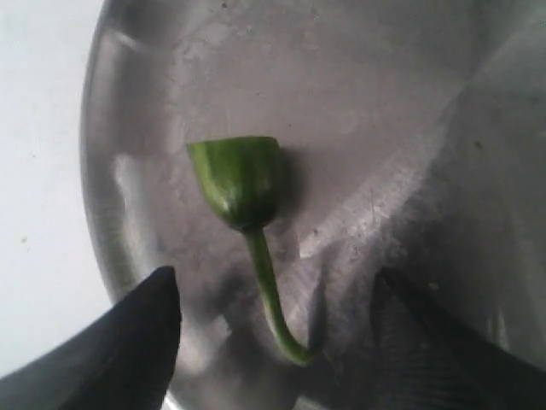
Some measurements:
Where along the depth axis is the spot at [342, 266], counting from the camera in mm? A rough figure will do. Approximately 132 mm.
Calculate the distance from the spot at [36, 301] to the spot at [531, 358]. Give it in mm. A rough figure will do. Roughly 170 mm in a straight line.
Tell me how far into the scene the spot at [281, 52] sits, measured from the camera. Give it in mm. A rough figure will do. Its depth is about 149 mm.
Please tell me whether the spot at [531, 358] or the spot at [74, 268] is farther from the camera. It's the spot at [74, 268].
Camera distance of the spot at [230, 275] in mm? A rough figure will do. The spot at [230, 275] sits about 140 mm away.
